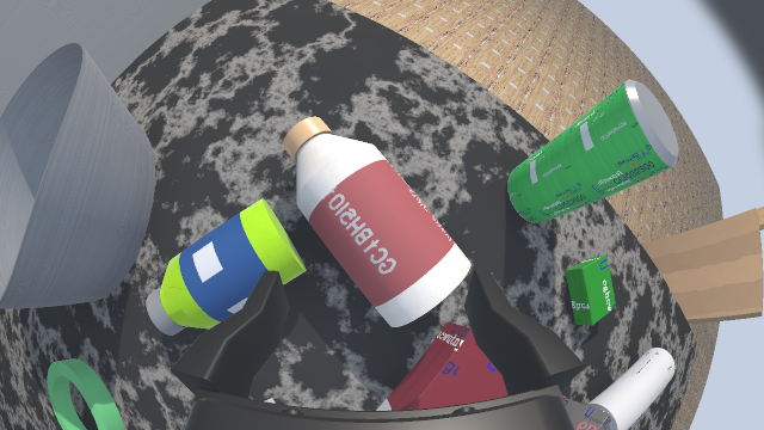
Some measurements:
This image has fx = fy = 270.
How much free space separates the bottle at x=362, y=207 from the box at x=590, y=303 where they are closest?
12 cm
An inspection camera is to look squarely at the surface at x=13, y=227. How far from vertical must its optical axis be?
85°
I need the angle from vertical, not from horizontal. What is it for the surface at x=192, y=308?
59°
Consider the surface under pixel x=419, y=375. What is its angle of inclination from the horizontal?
90°
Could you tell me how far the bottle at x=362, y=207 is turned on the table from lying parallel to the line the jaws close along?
52°
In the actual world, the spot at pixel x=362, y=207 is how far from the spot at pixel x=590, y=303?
20 cm
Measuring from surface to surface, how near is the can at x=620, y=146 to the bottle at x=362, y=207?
7 cm
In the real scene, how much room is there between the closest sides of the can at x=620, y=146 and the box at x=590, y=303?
5 cm
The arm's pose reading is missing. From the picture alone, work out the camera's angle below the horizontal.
73°
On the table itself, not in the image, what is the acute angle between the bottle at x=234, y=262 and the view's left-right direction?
34°
